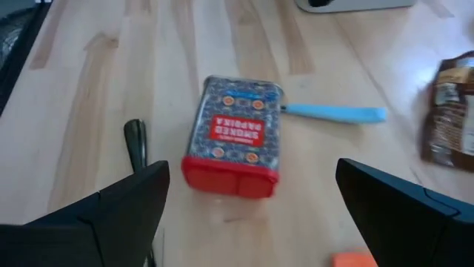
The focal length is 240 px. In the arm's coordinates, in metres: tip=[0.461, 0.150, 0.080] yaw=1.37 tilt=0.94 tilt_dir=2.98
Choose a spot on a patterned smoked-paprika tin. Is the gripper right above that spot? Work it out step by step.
Patterned smoked-paprika tin: pixel (229, 164)
Going straight down, the gripper lands at: (254, 219)
Offset right in the picture ≈ -0.016 m
Offset up in the picture ≈ 0.023 m
Picture right, in the arm's axes = (cos(yaw), sin(yaw)) = (cos(1.37), sin(1.37)) = (0.199, 0.980)
Picture up, in the arm's axes = (-sin(yaw), cos(yaw)) = (-0.980, 0.199)
Move = offset right × picture right + offset up × picture up = -0.016 × (0.199, 0.980) + 0.023 × (-0.980, 0.199) = (-0.026, -0.011) m
Target = tip + move = (0.461, 0.150) + (-0.026, -0.011) = (0.435, 0.139) m
Length of the move = √((-0.026)² + (-0.011)²) = 0.028 m
Lined up (within 0.02 m)? 0.028 ≥ 0.02, so no
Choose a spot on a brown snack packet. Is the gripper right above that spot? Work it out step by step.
Brown snack packet: pixel (448, 127)
Going straight down, the gripper lands at: (254, 219)
Offset right in the picture ≈ 0.182 m
Offset up in the picture ≈ 0.081 m
Picture right, in the arm's axes = (cos(yaw), sin(yaw)) = (cos(1.37), sin(1.37)) = (0.199, 0.980)
Picture up, in the arm's axes = (-sin(yaw), cos(yaw)) = (-0.980, 0.199)
Move = offset right × picture right + offset up × picture up = 0.182 × (0.199, 0.980) + 0.081 × (-0.980, 0.199) = (-0.043, 0.194) m
Target = tip + move = (0.461, 0.150) + (-0.043, 0.194) = (0.418, 0.344) m
Length of the move = √((-0.043)² + 0.194²) = 0.199 m
Lined up (within 0.02 m)? 0.199 ≥ 0.02, so no
